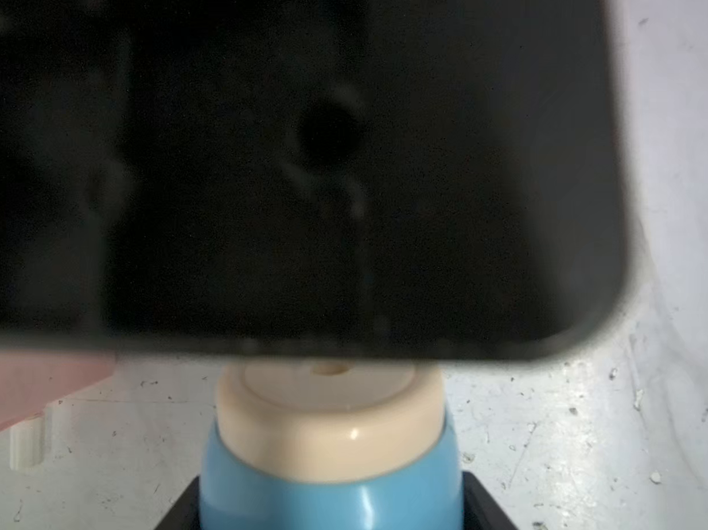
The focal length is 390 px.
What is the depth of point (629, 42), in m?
0.133
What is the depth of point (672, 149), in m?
0.132
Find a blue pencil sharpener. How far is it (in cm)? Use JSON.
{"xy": [331, 526], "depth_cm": 6.1}
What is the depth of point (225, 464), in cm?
6.8
